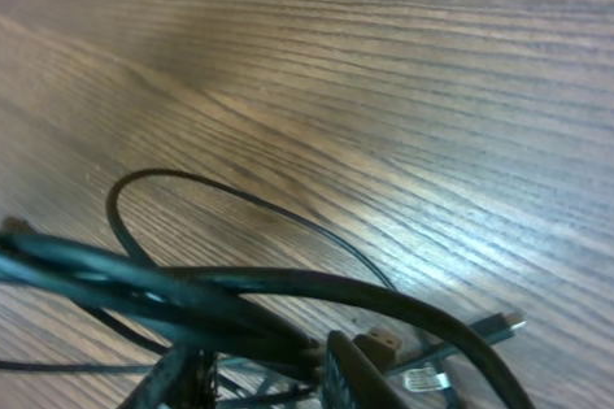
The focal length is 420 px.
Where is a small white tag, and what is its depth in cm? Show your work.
Pixel: (423, 381)
Opposite edges: (403, 382), (447, 376)
Size in pixels = √((447 - 403)² + (382 - 376)²) = 44 px
True size ≈ 2.1 cm
Distance from the camera = focal length × true size / size in pixels = 420 × 2.1 / 44 = 20.0 cm
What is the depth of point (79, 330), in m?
0.29
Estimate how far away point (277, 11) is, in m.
0.28
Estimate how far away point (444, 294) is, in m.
0.21
